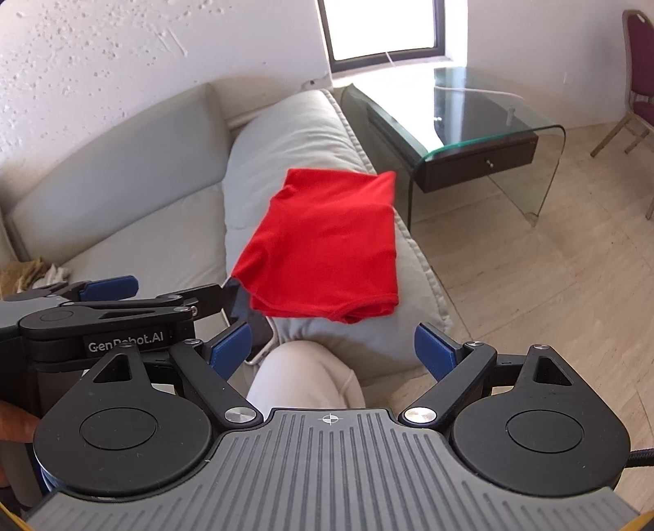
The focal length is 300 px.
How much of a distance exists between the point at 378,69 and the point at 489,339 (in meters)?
0.951

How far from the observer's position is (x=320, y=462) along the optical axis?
45 mm

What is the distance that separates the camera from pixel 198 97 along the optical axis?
65.5cm

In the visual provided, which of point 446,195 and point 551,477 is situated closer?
point 551,477

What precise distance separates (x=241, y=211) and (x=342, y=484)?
58.9cm

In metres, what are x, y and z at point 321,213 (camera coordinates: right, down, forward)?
(-0.020, -0.073, 0.459)

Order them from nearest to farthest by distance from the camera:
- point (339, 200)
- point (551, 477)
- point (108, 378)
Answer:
point (551, 477)
point (108, 378)
point (339, 200)

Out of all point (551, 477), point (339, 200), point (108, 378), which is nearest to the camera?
point (551, 477)

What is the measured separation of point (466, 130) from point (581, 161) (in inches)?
39.06

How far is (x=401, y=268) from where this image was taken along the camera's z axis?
413 mm

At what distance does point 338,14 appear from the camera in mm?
748

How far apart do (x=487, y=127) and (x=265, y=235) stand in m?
0.642

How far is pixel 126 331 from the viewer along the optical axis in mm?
103

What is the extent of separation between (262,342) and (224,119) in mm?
641

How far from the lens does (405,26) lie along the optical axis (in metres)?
0.825

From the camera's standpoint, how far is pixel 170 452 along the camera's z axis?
4.3 centimetres

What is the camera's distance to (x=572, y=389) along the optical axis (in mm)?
56

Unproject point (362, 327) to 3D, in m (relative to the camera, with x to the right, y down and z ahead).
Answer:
(0.035, 0.084, 0.382)

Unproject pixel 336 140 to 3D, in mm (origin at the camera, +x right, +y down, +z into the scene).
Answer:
(4, -251, 602)

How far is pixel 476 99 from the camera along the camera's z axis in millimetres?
759

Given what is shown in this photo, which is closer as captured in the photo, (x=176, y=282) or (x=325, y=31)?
(x=176, y=282)

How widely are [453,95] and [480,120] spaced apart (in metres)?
0.148

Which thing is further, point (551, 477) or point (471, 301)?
point (471, 301)
